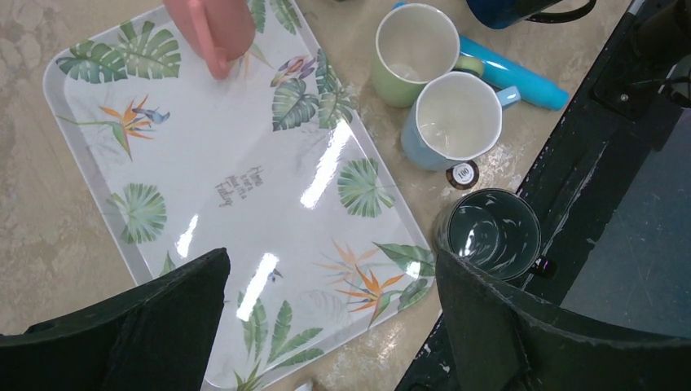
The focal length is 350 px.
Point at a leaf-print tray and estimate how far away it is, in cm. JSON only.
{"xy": [231, 163], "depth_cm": 40.8}
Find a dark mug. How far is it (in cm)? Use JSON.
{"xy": [486, 226], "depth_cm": 34.9}
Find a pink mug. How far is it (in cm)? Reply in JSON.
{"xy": [214, 22], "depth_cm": 35.0}
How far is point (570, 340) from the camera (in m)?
0.06
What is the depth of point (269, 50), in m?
0.42
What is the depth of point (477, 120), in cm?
33.6
